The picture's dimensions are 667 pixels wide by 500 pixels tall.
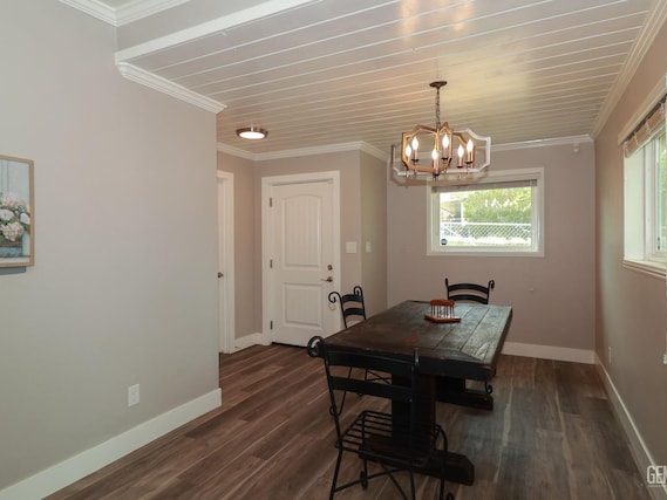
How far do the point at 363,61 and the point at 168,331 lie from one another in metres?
2.19

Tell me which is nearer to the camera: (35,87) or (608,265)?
(35,87)

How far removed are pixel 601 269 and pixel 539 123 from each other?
1483mm

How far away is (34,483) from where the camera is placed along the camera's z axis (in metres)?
2.00

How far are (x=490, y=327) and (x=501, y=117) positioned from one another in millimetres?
2031

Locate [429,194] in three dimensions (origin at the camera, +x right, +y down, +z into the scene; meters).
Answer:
(1.17, -0.68, 5.09)

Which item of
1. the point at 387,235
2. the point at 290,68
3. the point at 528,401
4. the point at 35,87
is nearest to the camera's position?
the point at 35,87

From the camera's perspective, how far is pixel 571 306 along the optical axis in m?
4.47

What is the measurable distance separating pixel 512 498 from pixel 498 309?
1.46 m

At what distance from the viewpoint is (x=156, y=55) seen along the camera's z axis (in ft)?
7.70

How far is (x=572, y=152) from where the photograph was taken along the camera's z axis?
444 cm

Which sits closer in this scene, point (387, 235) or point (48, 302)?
point (48, 302)

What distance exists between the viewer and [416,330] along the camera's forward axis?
2.53 m

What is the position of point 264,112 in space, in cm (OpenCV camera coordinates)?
(-59, -117, 349)

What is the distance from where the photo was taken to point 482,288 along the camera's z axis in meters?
4.05

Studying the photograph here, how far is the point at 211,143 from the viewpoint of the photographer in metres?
3.15

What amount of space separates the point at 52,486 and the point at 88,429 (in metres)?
0.30

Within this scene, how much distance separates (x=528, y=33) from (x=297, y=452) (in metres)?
2.73

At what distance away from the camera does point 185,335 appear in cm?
292

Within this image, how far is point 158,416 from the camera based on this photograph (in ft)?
8.86

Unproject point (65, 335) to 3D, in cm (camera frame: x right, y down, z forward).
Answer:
(-144, 46, 214)

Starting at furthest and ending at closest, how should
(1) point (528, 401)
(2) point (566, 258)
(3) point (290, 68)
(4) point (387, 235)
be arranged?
(4) point (387, 235) > (2) point (566, 258) > (1) point (528, 401) > (3) point (290, 68)

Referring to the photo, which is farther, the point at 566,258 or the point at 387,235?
the point at 387,235
